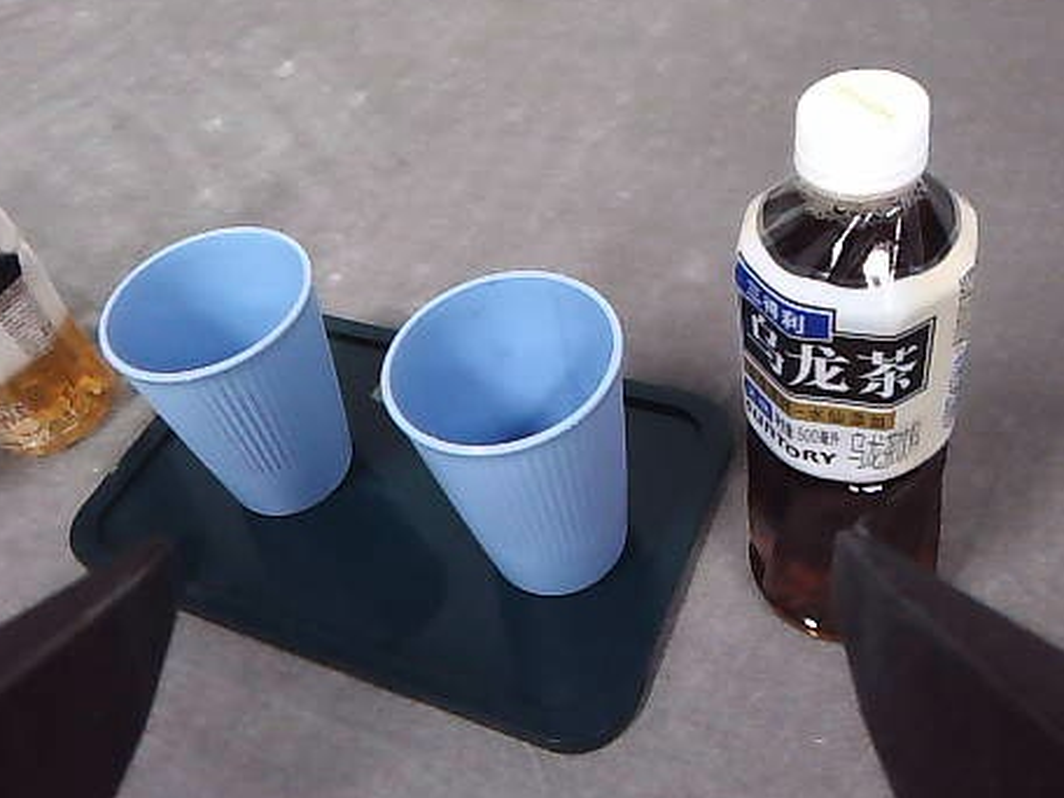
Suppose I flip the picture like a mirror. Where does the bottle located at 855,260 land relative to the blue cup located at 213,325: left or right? left
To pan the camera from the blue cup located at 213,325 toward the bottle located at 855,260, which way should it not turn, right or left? left
